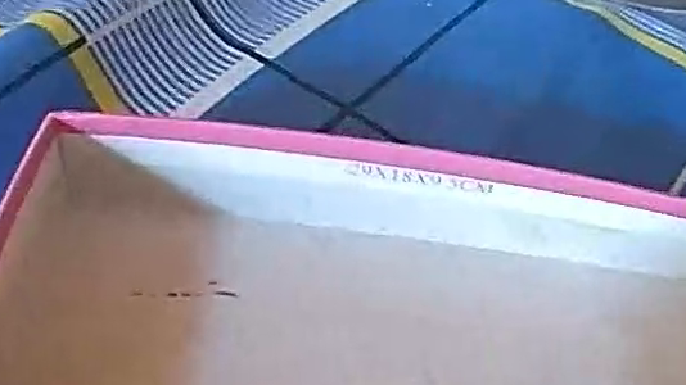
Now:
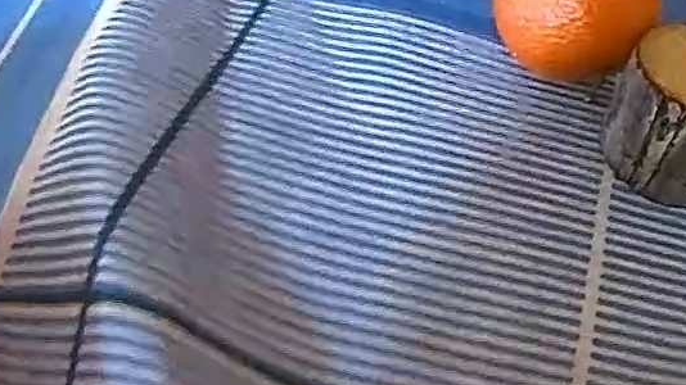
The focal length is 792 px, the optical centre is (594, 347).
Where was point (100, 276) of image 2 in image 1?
out of view
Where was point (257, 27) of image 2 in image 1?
out of view
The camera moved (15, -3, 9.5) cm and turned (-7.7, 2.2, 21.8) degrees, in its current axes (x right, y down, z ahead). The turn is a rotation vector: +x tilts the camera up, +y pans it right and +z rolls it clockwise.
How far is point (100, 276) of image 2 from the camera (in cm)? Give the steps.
Same point in image 1: out of view, so can't triangulate
Depth by eye ≈ 11.8 cm
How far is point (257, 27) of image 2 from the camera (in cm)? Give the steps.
Same point in image 1: out of view, so can't triangulate
Depth by eye ≈ 16.8 cm
